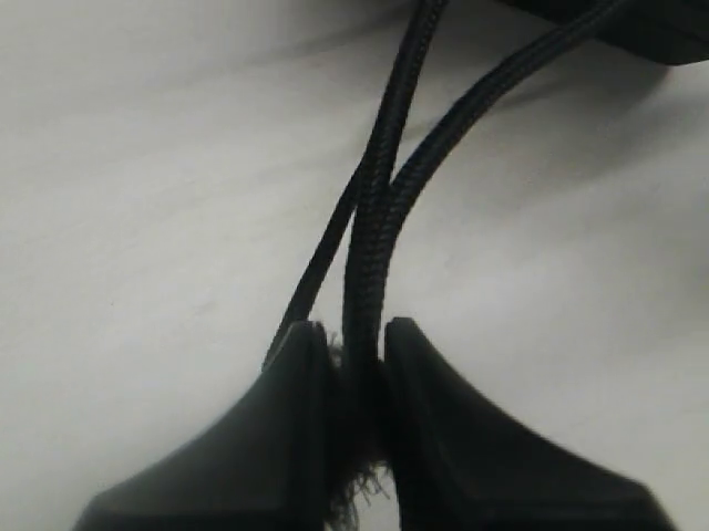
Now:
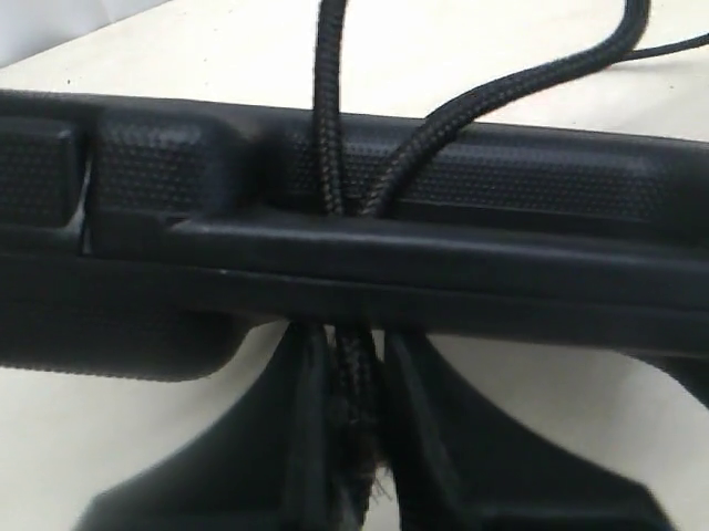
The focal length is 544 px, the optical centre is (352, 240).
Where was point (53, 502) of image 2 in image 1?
[157, 177]
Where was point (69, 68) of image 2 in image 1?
out of view
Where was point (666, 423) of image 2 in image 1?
[651, 204]
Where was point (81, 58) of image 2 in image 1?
out of view
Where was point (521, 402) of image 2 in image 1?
[546, 170]
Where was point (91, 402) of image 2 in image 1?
[189, 105]
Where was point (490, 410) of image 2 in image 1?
on the gripper
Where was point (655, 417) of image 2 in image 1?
[644, 199]
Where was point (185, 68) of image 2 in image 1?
out of view
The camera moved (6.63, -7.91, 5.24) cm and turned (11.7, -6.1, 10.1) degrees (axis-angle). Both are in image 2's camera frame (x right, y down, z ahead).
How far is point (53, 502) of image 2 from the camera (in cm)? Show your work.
In image 1: (157, 177)
Lens distortion: small
With the camera's turn undone = (157, 177) rotated by (-11.7, 6.1, -10.1) degrees = (221, 317)
Parallax in y = 317 - 502 = -185 px
Pixels from centre = 317 - 240 = 77 px
Depth = (focal length * move down - pixels from centre * move ahead) / parallax = (544 * (-7.91) - 77 * 5.24) / (-185) = (-4303.04 - 403.48) / (-185) = -4706.52 / (-185) = 25.4 cm
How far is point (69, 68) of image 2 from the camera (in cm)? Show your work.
In image 1: out of view, so can't triangulate
Estimated depth ≈ 38.5 cm
